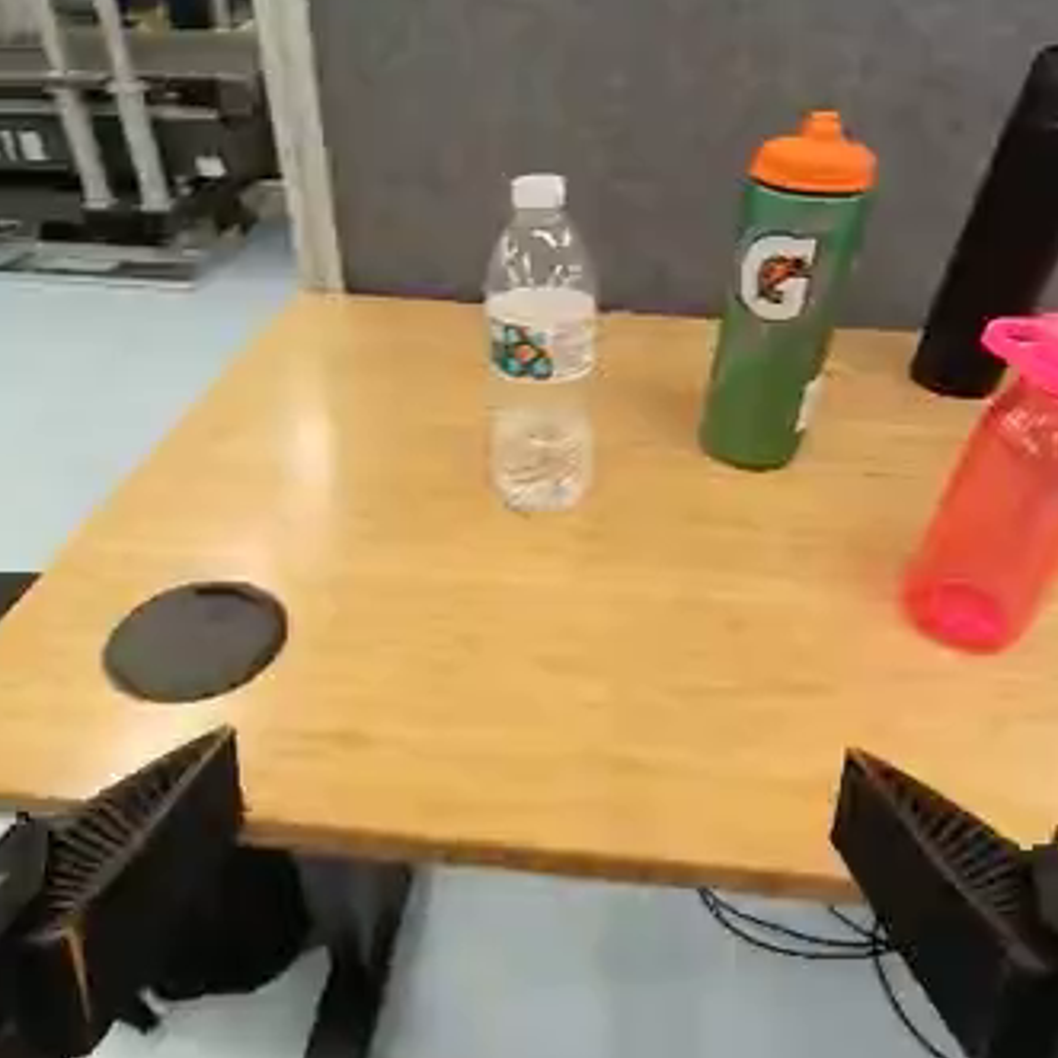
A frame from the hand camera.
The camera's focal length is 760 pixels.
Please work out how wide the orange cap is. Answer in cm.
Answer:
6.6 centimeters
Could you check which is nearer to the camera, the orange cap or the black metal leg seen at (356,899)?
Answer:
the orange cap
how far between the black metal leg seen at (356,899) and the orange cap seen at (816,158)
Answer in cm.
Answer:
79.6 centimeters
